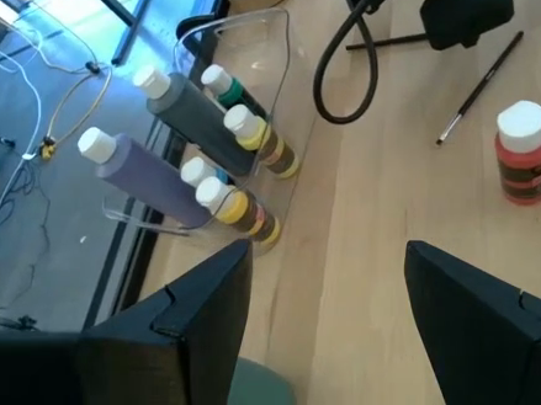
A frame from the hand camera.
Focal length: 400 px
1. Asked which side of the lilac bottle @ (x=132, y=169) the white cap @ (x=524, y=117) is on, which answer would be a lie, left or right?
Left
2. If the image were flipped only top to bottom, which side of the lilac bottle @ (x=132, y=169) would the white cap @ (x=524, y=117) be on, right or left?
Right
